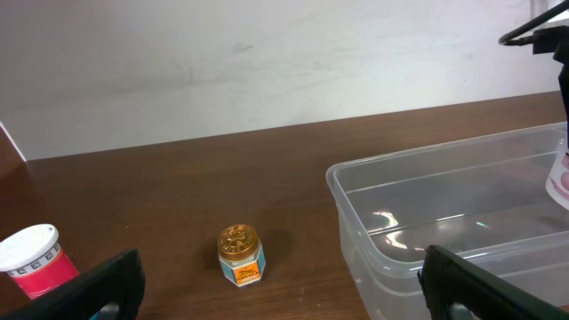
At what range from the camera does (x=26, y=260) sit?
167 millimetres

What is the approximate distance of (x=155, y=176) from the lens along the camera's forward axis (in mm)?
506

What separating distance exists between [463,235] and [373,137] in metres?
0.259

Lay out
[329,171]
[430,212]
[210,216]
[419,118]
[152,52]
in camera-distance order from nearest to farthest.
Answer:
1. [329,171]
2. [430,212]
3. [210,216]
4. [152,52]
5. [419,118]

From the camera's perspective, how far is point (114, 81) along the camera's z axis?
562 millimetres

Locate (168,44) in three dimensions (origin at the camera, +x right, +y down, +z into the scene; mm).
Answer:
(-219, -217, 539)

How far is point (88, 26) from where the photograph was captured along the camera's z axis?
515 millimetres

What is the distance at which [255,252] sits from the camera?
0.276 m

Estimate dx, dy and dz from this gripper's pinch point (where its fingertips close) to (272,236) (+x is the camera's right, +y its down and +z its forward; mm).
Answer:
(-14, 58, 253)

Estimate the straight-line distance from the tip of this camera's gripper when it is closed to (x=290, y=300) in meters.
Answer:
0.203

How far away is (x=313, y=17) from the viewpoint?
535mm

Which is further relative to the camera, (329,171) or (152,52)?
(152,52)

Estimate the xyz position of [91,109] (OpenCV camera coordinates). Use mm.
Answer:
(-397, -104, 585)

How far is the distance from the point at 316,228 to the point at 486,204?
0.664ft

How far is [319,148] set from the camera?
20.66 inches

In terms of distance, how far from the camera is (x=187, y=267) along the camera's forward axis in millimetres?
322

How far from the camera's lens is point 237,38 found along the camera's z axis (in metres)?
0.543

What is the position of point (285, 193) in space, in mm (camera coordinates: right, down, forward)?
(1, 48, 421)

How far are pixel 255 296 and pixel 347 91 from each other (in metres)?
0.454

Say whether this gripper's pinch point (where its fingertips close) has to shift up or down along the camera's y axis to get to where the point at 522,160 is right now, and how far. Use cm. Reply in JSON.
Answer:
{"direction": "up", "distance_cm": 3.4}

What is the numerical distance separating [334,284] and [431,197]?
14.4 cm

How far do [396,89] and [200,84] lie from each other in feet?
1.334

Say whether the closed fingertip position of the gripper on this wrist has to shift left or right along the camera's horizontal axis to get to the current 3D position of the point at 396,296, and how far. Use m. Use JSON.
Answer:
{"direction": "right", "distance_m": 0.075}

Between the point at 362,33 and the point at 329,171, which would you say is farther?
the point at 362,33

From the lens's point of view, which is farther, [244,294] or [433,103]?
[433,103]

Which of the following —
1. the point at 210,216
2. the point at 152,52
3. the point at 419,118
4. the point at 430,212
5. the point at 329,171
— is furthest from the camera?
the point at 419,118

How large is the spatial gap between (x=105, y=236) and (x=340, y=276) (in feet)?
1.023
